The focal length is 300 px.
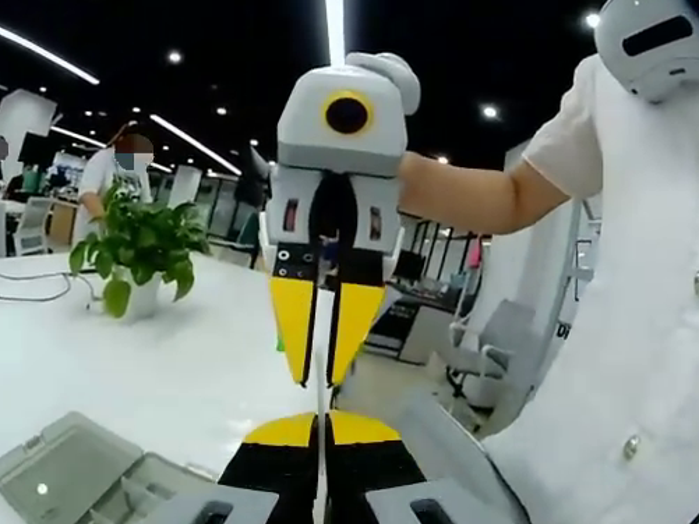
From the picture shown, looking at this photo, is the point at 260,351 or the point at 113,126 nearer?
the point at 260,351

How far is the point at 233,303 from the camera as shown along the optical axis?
965 millimetres

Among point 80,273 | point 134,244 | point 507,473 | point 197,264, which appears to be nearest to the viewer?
point 507,473

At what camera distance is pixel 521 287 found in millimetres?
2105

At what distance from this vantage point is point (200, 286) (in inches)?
41.08

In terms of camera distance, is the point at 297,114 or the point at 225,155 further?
the point at 225,155

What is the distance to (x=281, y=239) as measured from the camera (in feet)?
0.488

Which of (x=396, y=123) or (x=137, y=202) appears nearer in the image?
(x=396, y=123)

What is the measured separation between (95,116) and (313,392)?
6169 millimetres

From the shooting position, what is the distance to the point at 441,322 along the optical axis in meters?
2.869

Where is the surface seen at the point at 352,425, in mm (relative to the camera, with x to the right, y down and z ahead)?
(2, 55, 88)

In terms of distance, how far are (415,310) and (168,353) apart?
9.107 feet

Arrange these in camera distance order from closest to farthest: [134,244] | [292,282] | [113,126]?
[292,282] < [134,244] < [113,126]

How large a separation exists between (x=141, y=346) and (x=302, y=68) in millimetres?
3410

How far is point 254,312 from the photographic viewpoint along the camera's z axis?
0.943m

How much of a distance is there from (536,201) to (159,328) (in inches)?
30.02

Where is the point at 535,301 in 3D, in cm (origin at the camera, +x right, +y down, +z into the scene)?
(139.1, 26.4, 186.5)

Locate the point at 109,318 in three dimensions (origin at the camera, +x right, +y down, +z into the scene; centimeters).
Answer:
(-54.6, 12.1, 50.0)

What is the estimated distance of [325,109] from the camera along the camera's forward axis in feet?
0.467

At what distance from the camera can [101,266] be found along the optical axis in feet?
1.534

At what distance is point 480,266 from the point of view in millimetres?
2850

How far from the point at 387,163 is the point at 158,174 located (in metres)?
5.938

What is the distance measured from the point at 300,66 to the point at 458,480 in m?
3.638
